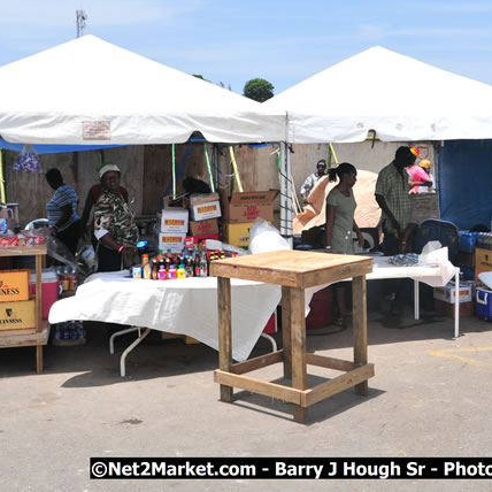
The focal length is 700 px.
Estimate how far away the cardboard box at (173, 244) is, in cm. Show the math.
Endpoints: (157, 243), (184, 243)
Physical size ≈ 27.7 cm
Size in the image = 184 - 157 = 27 px
Distance = focal length · physical size / size in the image = 700 · 27.7 / 27 = 718.1 cm
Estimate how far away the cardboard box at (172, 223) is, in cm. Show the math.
Endpoints: (159, 221), (188, 221)
Physical size ≈ 29.6 cm
Size in the image = 188 - 159 = 29 px
Distance = focal length · physical size / size in the image = 700 · 29.6 / 29 = 714.5 cm
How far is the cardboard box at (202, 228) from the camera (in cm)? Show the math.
Endpoints: (189, 229), (218, 226)
Physical size ≈ 31.3 cm
Size in the image = √((218 - 189)² + (229 - 226)²) = 29 px
Distance = focal length · physical size / size in the image = 700 · 31.3 / 29 = 755.5 cm
